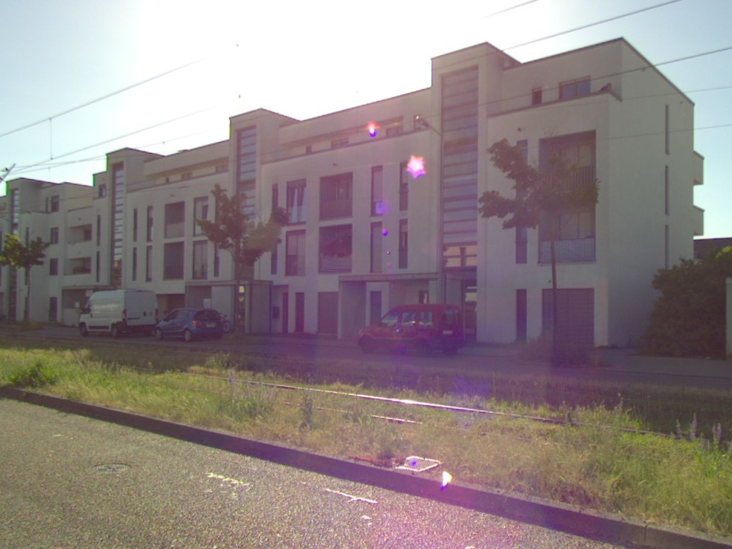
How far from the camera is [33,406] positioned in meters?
9.41

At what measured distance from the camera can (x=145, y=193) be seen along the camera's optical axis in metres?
48.0

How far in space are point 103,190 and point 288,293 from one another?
21254mm

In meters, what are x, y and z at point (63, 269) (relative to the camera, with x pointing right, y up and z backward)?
(-27.02, 0.44, -59.46)

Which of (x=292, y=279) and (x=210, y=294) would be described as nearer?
(x=292, y=279)

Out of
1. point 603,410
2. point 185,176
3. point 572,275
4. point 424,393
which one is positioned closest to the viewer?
point 603,410

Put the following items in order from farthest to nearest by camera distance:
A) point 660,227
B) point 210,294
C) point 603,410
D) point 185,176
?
point 185,176 → point 210,294 → point 660,227 → point 603,410

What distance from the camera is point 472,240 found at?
2974 centimetres

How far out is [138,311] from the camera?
114 feet

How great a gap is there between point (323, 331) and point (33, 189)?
41.2 m

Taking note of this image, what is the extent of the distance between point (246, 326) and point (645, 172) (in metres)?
20.8

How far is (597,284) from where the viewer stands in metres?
25.4

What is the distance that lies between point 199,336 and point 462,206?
46.1 feet

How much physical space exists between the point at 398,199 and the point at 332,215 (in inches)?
184

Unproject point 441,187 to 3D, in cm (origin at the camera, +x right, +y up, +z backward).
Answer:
(360, 398, -3103)

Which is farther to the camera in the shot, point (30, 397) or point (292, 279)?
point (292, 279)

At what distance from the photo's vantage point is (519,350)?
24.0m

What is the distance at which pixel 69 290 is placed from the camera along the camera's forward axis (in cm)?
4787

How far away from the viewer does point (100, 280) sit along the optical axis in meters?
51.9

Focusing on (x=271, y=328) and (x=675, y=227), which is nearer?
(x=675, y=227)

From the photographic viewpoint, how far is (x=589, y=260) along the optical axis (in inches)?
1017

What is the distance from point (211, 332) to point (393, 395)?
2106 centimetres

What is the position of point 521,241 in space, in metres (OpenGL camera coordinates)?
(6.69, 1.38, -27.89)
